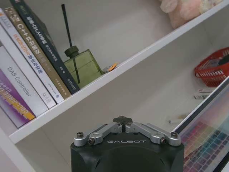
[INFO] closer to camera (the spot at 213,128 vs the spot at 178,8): The spot at 213,128.
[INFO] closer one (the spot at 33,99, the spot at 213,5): The spot at 33,99.
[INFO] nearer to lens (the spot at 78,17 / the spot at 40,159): The spot at 40,159.
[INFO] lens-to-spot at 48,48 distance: 33.0cm.
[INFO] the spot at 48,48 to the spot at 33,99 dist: 12.2cm.
